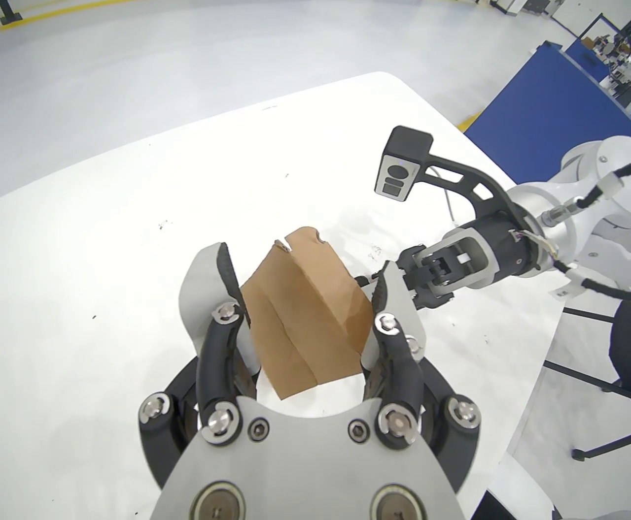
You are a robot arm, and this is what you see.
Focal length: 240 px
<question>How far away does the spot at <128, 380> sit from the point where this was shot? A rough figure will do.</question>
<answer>20cm</answer>
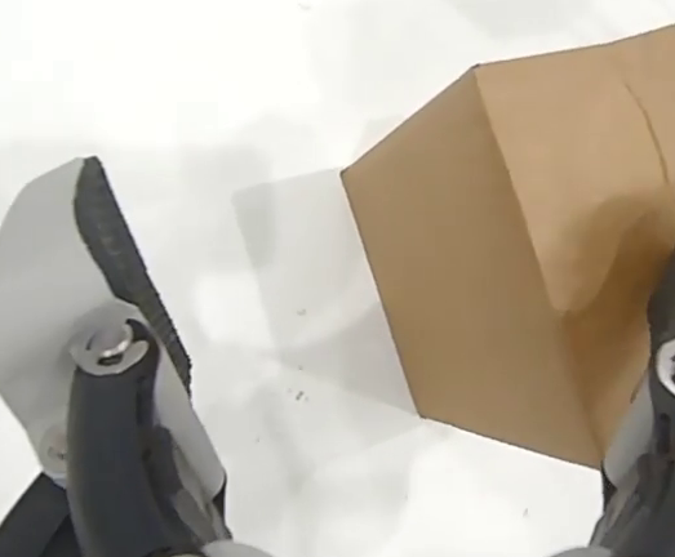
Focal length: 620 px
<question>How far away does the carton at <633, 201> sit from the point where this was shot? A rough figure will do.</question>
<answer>11cm</answer>
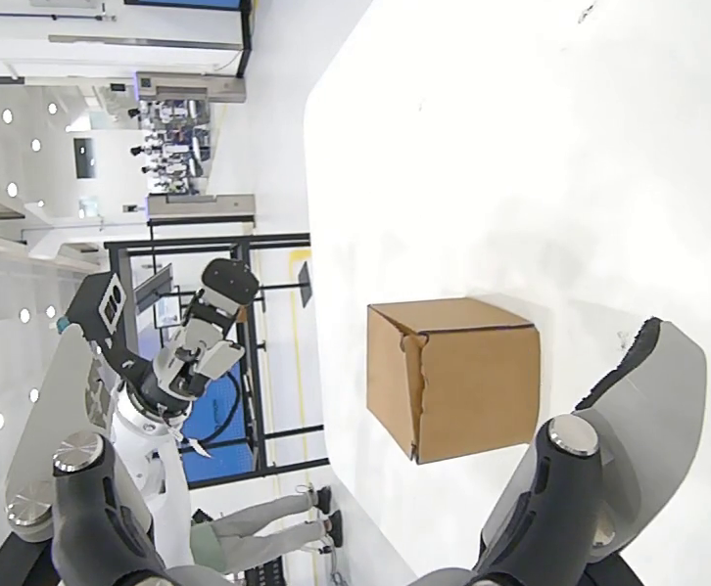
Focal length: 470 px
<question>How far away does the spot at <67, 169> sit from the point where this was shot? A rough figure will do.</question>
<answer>484cm</answer>
